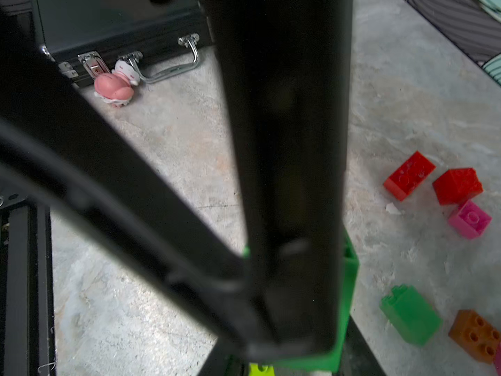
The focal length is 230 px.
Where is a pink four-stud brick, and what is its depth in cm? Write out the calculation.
Pixel: (467, 220)
Edge pixels: (459, 233), (479, 208)
Size in the image = sqrt((479 - 459)^2 + (233 - 208)^2) = 32 px
Physical size ≈ 4.0 cm
Distance = focal length * physical size / size in the image = 230 * 4.0 / 32 = 28.8 cm
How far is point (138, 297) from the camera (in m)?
0.25
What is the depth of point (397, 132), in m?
0.37
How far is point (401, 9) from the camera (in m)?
0.51
